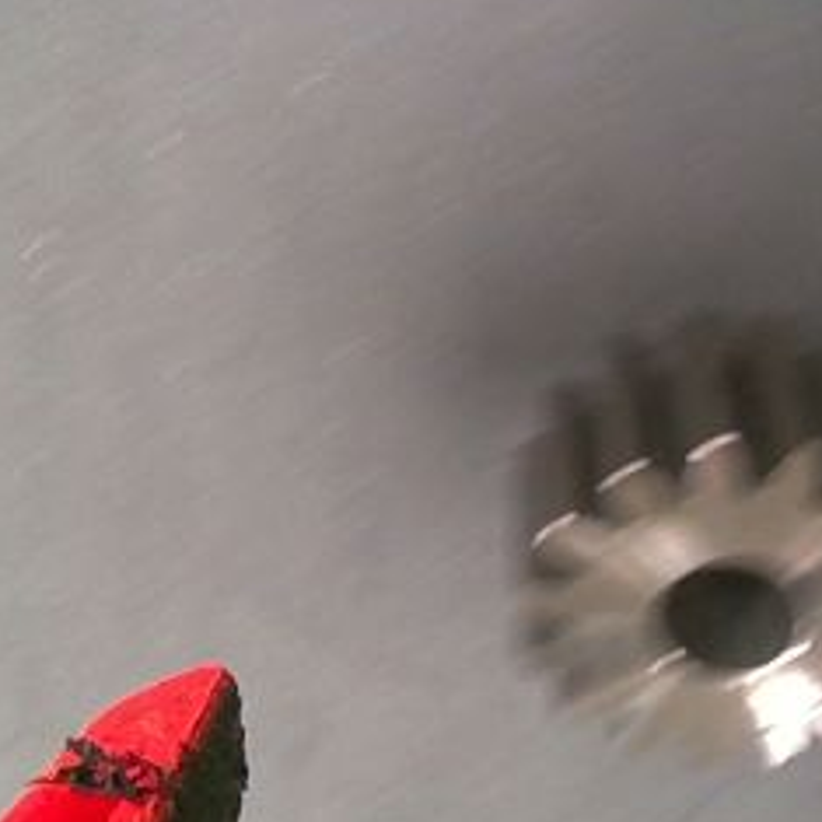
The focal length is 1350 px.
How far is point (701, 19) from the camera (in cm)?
12.6
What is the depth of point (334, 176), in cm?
13.2
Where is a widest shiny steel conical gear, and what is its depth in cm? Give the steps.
Position in the image: (725, 561)
Edge pixels: (727, 327), (727, 757)
Size in the image = 757 - 327 = 430 px
True size: about 4.5 cm
Distance = focal length * true size / size in the image = 1350 * 4.5 / 430 = 14.1 cm
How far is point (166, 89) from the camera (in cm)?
12.7
